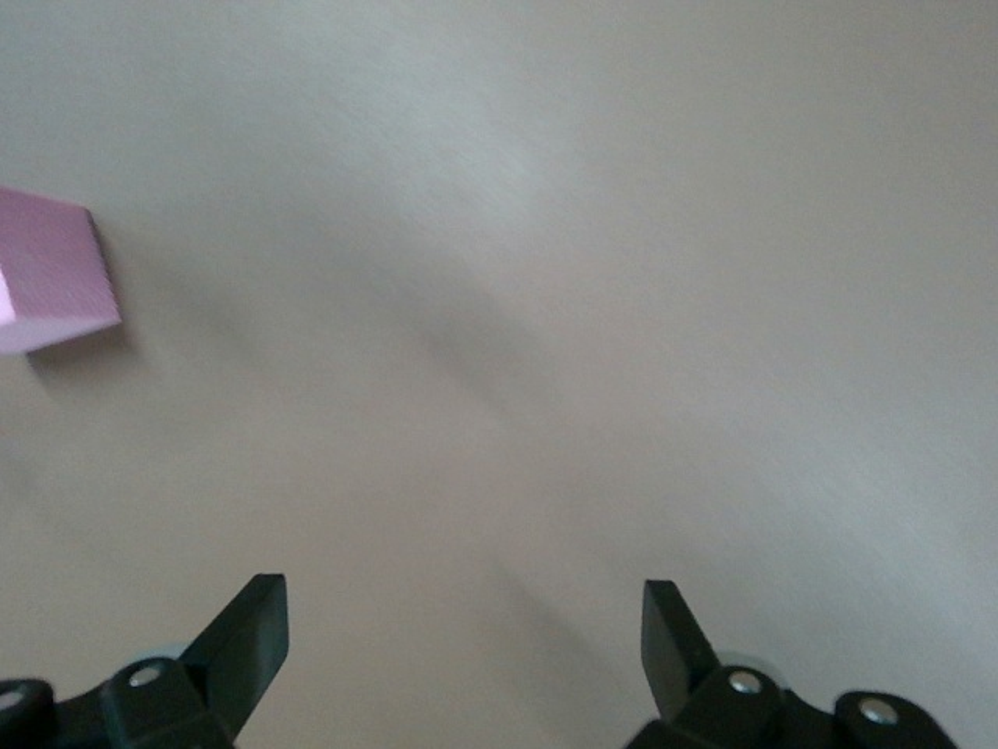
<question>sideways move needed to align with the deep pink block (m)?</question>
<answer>Left: 0.191 m.</answer>
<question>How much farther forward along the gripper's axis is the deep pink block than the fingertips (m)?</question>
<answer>0.113 m.</answer>
